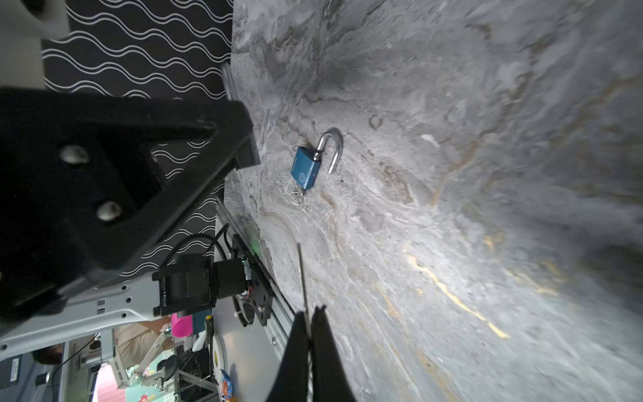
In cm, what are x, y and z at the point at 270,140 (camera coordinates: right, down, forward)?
(-6.5, -8.3, 36.2)

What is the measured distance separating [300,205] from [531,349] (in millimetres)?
226

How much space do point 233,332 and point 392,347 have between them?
47.8cm

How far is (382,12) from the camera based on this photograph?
179mm

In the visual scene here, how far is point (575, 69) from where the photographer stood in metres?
0.10

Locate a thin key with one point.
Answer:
(302, 275)

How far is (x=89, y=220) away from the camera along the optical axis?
7.8 centimetres

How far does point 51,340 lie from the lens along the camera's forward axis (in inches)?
10.97

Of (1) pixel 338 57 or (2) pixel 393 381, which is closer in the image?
(2) pixel 393 381

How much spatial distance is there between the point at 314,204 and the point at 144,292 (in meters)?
0.28

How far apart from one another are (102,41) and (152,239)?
1.936ft

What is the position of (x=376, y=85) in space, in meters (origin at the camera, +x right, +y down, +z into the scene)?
(0.055, -0.086, 0.188)

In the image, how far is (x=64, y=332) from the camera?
28.3 cm

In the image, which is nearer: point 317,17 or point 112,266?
point 112,266

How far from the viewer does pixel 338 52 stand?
0.22 meters

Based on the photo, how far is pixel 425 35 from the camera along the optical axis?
152mm

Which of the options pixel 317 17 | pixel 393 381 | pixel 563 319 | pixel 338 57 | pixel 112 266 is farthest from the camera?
pixel 317 17

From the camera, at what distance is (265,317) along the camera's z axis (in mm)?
372
